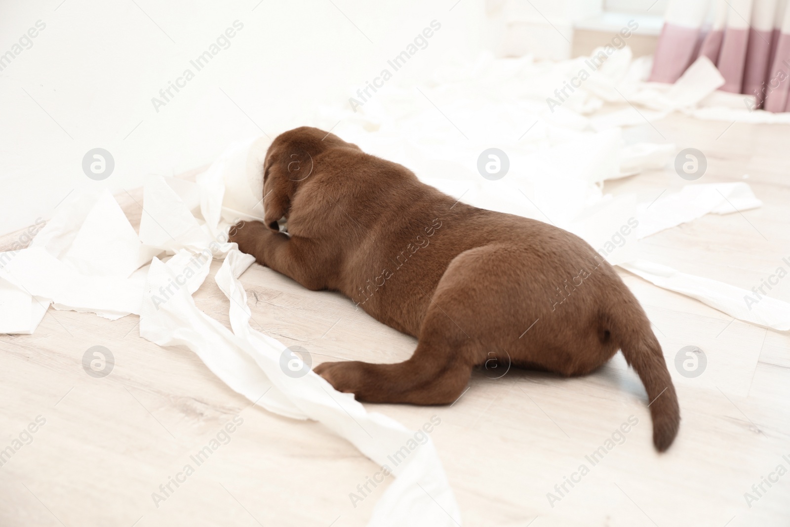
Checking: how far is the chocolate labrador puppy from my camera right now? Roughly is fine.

81 centimetres

